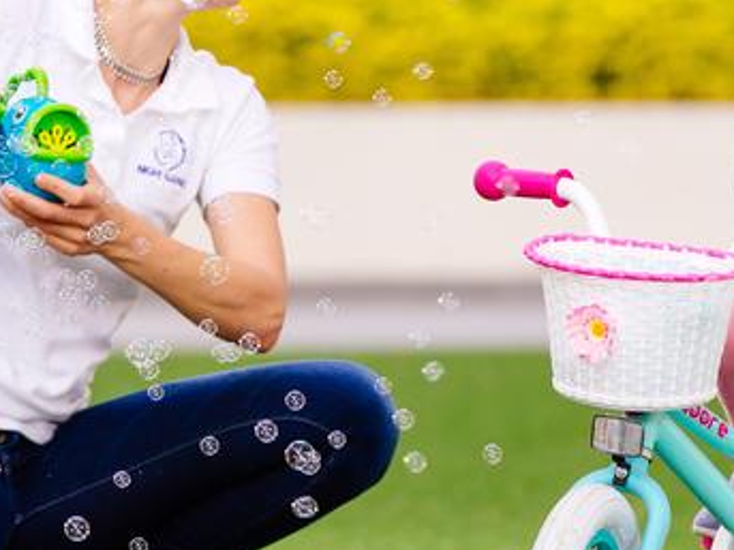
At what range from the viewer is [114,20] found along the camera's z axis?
6266mm

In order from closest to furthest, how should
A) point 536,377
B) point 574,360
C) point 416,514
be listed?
point 574,360 < point 416,514 < point 536,377

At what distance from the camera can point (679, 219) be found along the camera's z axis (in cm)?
1957

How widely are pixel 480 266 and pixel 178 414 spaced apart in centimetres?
1345

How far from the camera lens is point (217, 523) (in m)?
6.32

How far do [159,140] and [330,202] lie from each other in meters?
13.7

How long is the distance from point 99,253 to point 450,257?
554 inches

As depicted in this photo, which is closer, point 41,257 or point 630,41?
point 41,257

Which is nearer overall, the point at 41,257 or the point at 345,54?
the point at 41,257

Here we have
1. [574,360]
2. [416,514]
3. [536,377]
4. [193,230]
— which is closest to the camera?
[574,360]

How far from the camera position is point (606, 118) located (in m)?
19.7

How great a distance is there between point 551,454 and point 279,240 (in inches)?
242

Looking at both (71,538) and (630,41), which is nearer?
(71,538)

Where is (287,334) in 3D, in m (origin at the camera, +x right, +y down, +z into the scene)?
(-0.35, 0.27, 17.10)

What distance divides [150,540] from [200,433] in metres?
0.23

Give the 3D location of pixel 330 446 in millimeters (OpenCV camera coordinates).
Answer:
(-59, 278, 6228)

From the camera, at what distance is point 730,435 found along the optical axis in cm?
613

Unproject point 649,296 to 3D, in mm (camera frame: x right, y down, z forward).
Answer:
(391, 30, 5317)

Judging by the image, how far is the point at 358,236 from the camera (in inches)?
782

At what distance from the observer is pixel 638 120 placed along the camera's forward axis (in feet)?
64.5

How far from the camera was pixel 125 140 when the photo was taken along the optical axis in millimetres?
6151

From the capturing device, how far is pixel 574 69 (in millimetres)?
19892

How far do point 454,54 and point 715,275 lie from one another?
47.8 feet
